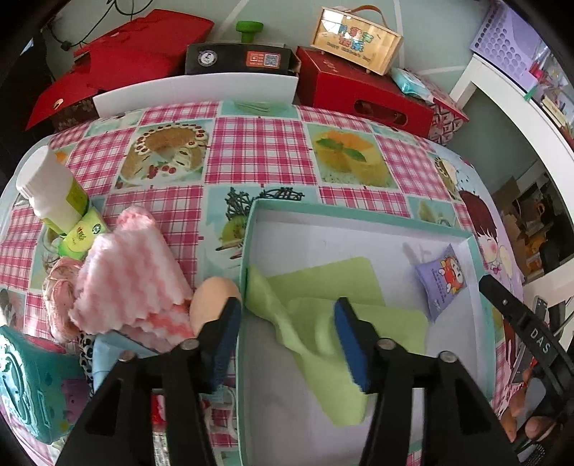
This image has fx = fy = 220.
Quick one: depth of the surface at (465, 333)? Around 0.188 metres.
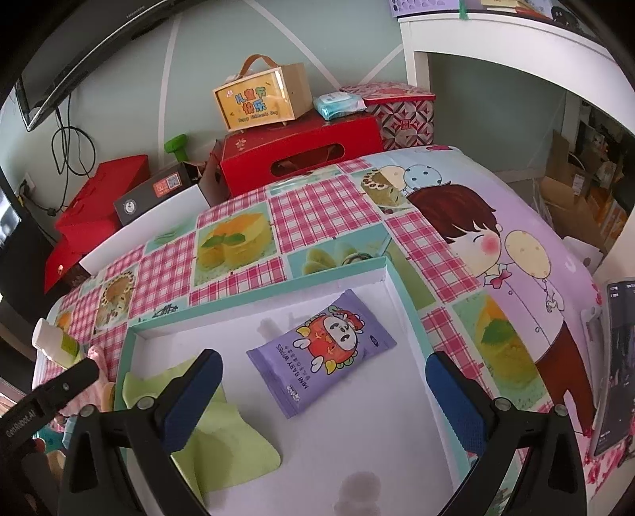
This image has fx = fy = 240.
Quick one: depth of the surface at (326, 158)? Around 0.441 metres.
